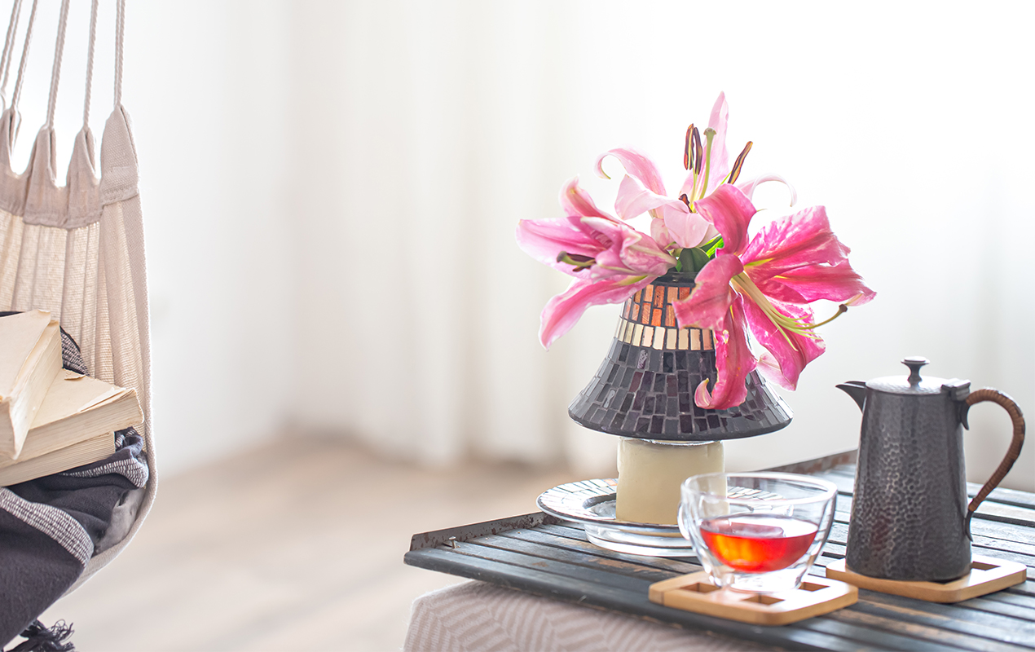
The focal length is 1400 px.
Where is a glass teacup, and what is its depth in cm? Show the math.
Position in the image: (755, 526)
Edge pixels: (679, 522), (828, 529)
Size in the image = sqrt((828 - 679)^2 + (529 - 522)^2) = 149 px
Physical size: about 10.1 cm
Depth = focal length * physical size / size in the image = 1400 * 10.1 / 149 = 94.9 cm
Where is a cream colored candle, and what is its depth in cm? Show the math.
Position in the image: (659, 476)
Edge pixels: (615, 503), (721, 442)
Size in the image = sqrt((721 - 615)^2 + (503 - 442)^2) = 122 px
Physical size: about 9.5 cm
Depth = focal length * physical size / size in the image = 1400 * 9.5 / 122 = 109.0 cm
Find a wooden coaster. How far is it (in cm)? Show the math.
Position in the image: (755, 603)
Edge pixels: (649, 595), (854, 601)
Size in the image = sqrt((854 - 649)^2 + (601 - 595)^2) = 205 px
Physical size: about 13.7 cm
Depth = focal length * physical size / size in the image = 1400 * 13.7 / 205 = 93.6 cm
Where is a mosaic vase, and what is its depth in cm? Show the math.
Position in the image: (667, 378)
Edge pixels: (609, 349), (777, 429)
Size in the image = sqrt((777 - 609)^2 + (429 - 349)^2) = 186 px
Physical size: about 14.5 cm
Depth = focal length * physical size / size in the image = 1400 * 14.5 / 186 = 109.1 cm
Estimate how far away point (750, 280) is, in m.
1.055
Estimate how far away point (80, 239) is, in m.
1.364
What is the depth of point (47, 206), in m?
1.372
